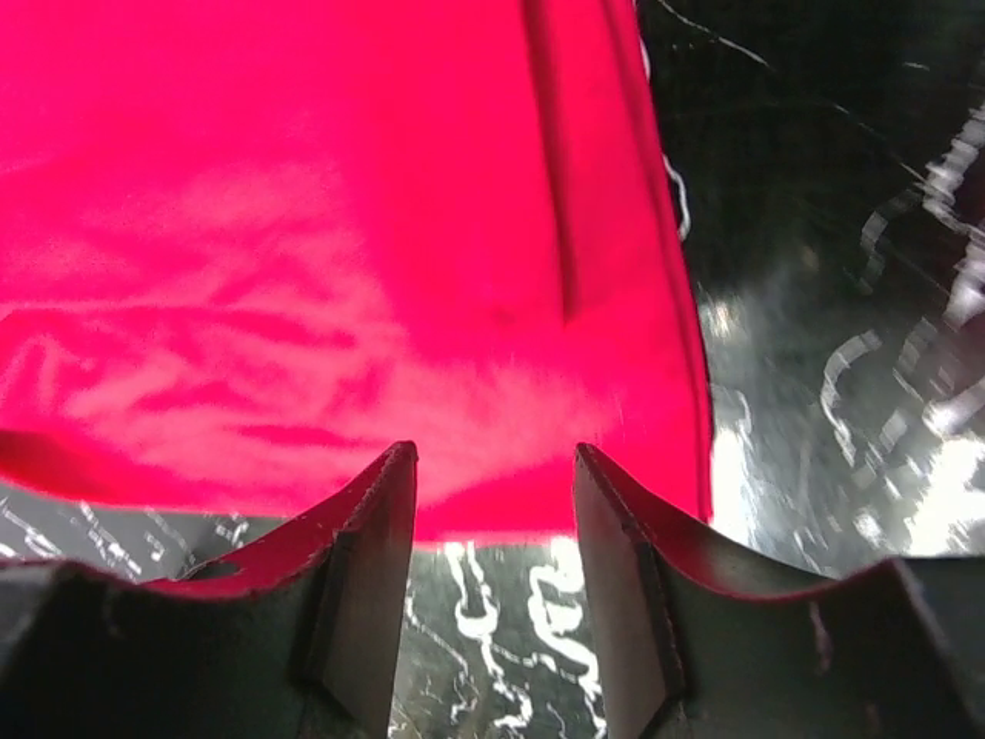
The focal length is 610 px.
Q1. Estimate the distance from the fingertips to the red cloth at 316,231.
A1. I estimate 7.3 centimeters.

